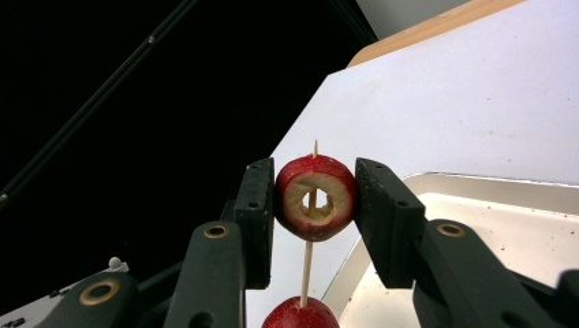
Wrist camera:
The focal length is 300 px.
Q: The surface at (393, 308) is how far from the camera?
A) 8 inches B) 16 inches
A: A
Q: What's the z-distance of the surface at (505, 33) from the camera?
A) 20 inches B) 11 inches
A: B
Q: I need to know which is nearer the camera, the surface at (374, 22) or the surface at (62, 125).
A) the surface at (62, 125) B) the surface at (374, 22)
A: A
